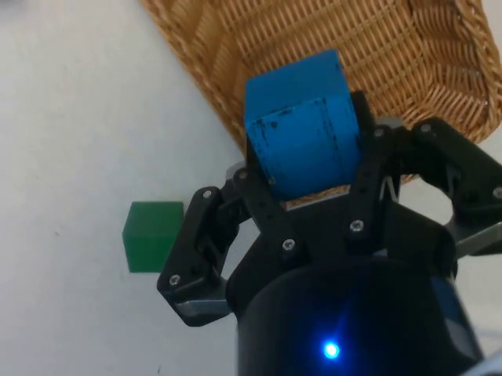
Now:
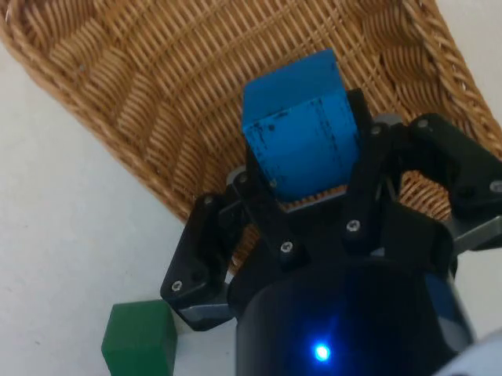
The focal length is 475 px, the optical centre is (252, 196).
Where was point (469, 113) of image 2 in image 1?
[475, 34]
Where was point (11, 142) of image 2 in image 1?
[60, 31]
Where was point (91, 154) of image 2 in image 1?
[131, 51]
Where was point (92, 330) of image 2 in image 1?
[109, 226]
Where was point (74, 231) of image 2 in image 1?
[106, 126]
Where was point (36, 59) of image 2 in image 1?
out of view
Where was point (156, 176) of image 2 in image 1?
[198, 64]
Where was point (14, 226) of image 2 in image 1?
[52, 115]
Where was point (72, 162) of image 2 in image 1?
[113, 57]
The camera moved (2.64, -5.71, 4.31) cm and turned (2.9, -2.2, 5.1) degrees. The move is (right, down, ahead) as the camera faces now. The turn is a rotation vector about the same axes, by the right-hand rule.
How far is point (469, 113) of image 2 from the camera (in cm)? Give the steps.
Same point in image 1: (475, 34)
Lens distortion: small
With the camera's turn undone = (475, 34) rotated by (-2.9, 2.2, -5.1) degrees = (479, 38)
Shift in y = 38 − 113 = -75 px
Pixels from centre = 38 − 196 = -158 px
Depth = (focal length × move down − pixels from centre × move ahead) ÷ shift = (475 × (-5.71) − (-158) × 4.31) ÷ (-75) = (-2712.25 − (-680.98)) ÷ (-75) = -2031.27 ÷ (-75) = 27.1 cm
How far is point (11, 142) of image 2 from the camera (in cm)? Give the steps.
Same point in image 1: (60, 31)
Lens distortion: small
With the camera's turn undone = (60, 31) rotated by (-2.9, 2.2, -5.1) degrees = (71, 76)
Shift in y = 76 − 142 = -66 px
Pixels from centre = 76 − 196 = -120 px
Depth = (focal length × move down − pixels from centre × move ahead) ÷ shift = (475 × (-5.71) − (-120) × 4.31) ÷ (-66) = (-2712.25 − (-517.2)) ÷ (-66) = -2195.05 ÷ (-66) = 33.3 cm
